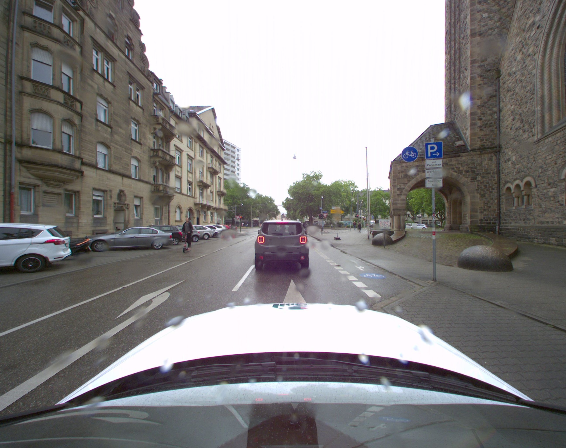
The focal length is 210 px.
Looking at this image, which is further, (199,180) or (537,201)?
(199,180)

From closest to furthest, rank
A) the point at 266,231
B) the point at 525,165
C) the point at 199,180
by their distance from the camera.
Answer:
the point at 266,231
the point at 525,165
the point at 199,180

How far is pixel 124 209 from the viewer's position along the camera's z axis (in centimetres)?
1893

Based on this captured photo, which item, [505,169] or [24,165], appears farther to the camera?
[505,169]

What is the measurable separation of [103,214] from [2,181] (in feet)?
20.8

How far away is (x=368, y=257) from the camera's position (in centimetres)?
954

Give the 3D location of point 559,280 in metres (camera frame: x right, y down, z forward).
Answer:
(6.44, 1.35, 5.00)

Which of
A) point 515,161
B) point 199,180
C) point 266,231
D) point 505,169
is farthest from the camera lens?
point 199,180

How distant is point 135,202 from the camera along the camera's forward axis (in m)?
20.4

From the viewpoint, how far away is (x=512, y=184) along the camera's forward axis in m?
14.2

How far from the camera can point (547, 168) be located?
1123cm

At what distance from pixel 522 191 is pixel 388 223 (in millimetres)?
28645

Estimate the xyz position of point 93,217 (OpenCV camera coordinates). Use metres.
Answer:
(-14.38, -0.37, 15.73)

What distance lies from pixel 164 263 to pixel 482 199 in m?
21.6

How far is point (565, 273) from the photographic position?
562 centimetres

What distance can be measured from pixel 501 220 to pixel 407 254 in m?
11.4

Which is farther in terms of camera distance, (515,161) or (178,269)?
(515,161)

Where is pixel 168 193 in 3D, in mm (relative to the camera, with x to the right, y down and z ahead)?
(-13443, -3319, 24046)

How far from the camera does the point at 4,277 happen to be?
6393mm

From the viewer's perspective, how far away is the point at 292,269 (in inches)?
258

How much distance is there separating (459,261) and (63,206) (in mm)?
21224

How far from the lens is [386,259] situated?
865cm

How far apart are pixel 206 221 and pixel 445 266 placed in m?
36.9
